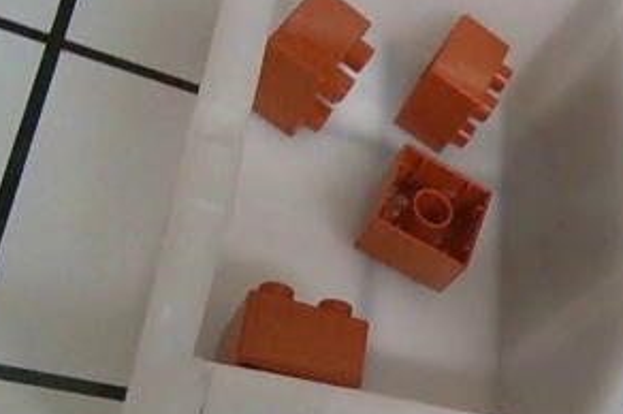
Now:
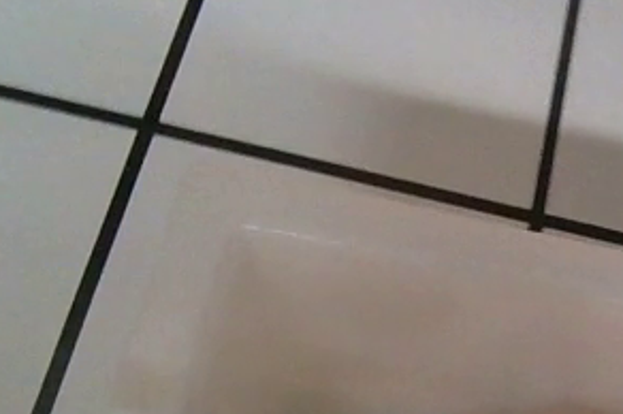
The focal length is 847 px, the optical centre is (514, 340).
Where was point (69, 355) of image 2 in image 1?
out of view
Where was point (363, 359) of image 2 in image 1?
out of view
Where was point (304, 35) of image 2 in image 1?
out of view
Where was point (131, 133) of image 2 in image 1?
out of view
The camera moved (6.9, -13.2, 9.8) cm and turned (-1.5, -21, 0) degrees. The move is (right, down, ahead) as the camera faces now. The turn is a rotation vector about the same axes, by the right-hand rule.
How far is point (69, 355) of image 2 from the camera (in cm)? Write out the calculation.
Match in image 1: out of view, so can't triangulate
Depth by eye ≈ 18.6 cm
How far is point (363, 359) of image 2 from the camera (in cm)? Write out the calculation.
Match in image 1: out of view, so can't triangulate
Depth by eye ≈ 15.9 cm
